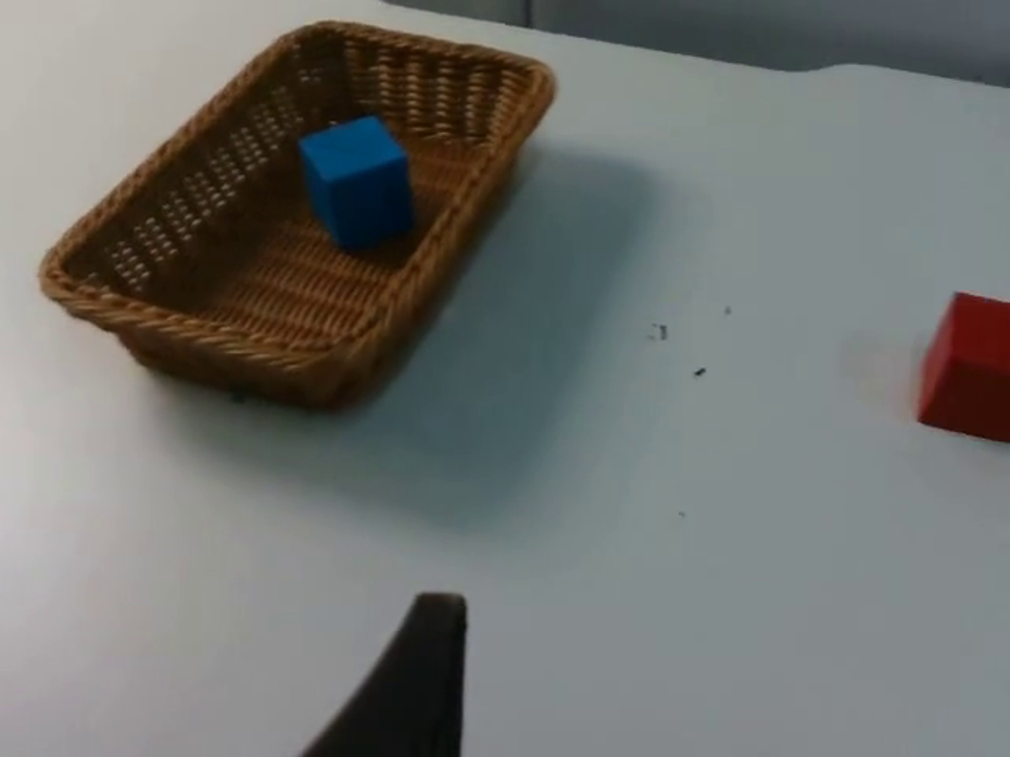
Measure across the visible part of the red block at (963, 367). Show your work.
Physical size ≈ 7.0 cm
Edges: (963, 292), (963, 432)
Size in pixels = 432 - 292 = 140 px
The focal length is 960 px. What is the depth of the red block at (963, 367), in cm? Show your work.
Depth = focal length * physical size / size in pixels = 960 * 7.0 / 140 = 48.0 cm
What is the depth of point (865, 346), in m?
0.527
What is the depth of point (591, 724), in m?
0.392
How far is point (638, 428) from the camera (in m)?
0.494
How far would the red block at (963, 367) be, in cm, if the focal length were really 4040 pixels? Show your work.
Depth = focal length * physical size / size in pixels = 4040 * 7.0 / 140 = 202.0 cm
